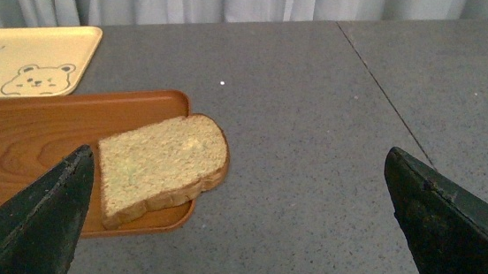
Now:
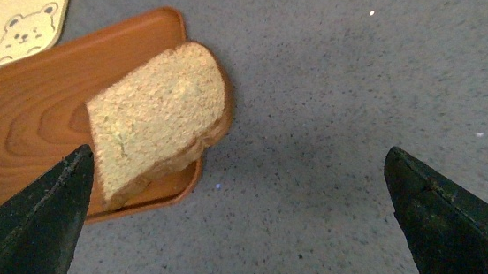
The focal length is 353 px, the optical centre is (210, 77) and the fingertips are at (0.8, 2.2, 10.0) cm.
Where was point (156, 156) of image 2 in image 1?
[162, 187]
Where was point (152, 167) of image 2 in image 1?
[157, 195]
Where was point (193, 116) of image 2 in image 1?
[199, 163]
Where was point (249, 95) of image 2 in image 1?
[236, 166]
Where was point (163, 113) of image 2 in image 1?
[172, 158]
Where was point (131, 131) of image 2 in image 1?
[140, 167]
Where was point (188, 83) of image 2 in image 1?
[196, 141]
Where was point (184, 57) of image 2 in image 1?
[194, 123]
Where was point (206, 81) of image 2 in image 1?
[212, 142]
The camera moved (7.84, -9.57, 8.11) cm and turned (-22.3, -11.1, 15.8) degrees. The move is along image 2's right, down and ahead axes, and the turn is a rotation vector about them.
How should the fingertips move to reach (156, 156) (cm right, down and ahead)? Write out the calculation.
Match in image 1: (162, 187)
Lens distortion: small
With the camera's turn undone = (162, 187) rotated by (22.3, 11.1, -15.8) degrees = (243, 46)
Disparity in y = 46 - 156 = -110 px
Pixels from centre = 46 - 77 = -31 px
Depth = (focal length * move down - pixels from centre * move ahead) / disparity = (353 * (-9.57) - (-31) * 8.11) / (-110) = (-3378.21 - (-251.41)) / (-110) = -3126.8 / (-110) = 28.4 cm
Right of the camera = (x - centre x) * depth / focal length = (156 - 210) * 28.4 / 353 = -4.3 cm
Down from the camera = (y - centre y) * depth / focal length = (156 - 77) * 28.4 / 353 = 6.4 cm
Offset = (right, down, depth) - fingertips = (-4.3, 6.4, 28.4) - (0.8, 2.2, 10.0) = (-5.1, 4.2, 18.4) cm
Between the fingers? no
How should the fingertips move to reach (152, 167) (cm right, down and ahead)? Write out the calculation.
Match in image 1: (157, 195)
Lens distortion: small
With the camera's turn undone = (157, 195) rotated by (22.3, 11.1, -15.8) degrees = (240, 55)
Disparity in y = 55 - 167 = -112 px
Pixels from centre = 55 - 77 = -22 px
Depth = (focal length * move down - pixels from centre * move ahead) / disparity = (353 * (-9.57) - (-22) * 8.11) / (-112) = (-3378.21 - (-178.42)) / (-112) = -3199.79 / (-112) = 28.6 cm
Right of the camera = (x - centre x) * depth / focal length = (152 - 210) * 28.6 / 353 = -4.7 cm
Down from the camera = (y - centre y) * depth / focal length = (167 - 77) * 28.6 / 353 = 7.3 cm
Offset = (right, down, depth) - fingertips = (-4.7, 7.3, 28.6) - (0.8, 2.2, 10.0) = (-5.5, 5.1, 18.6) cm
Between the fingers? no
